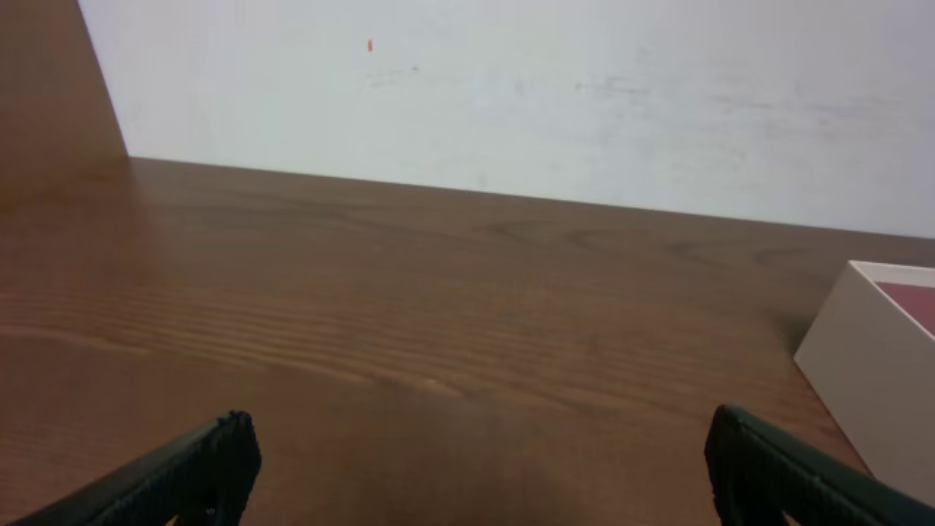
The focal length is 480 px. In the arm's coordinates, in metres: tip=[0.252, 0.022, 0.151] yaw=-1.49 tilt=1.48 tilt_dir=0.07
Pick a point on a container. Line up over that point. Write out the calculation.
Container: at (865, 358)
Going straight down, the gripper lands: below the image
Error right in the image: about 0.253 m
Error up in the image: about 0.155 m
Image right, in the arm's axes = (cos(yaw), sin(yaw)) = (cos(-1.49), sin(-1.49)) = (0.081, -0.997)
Image up, in the arm's axes = (-sin(yaw), cos(yaw)) = (0.997, 0.081)
Move = error right * image right + error up * image up = 0.253 * (0.081, -0.997) + 0.155 * (0.997, 0.081) = (0.175, -0.240) m
New position = tip + move = (0.252, 0.022) + (0.175, -0.240) = (0.427, -0.218) m
Length of the move = sqrt(0.175^2 + (-0.240)^2) = 0.297 m
Lined up to begin with (within 0.02 m)? 0.297 >= 0.02, so no
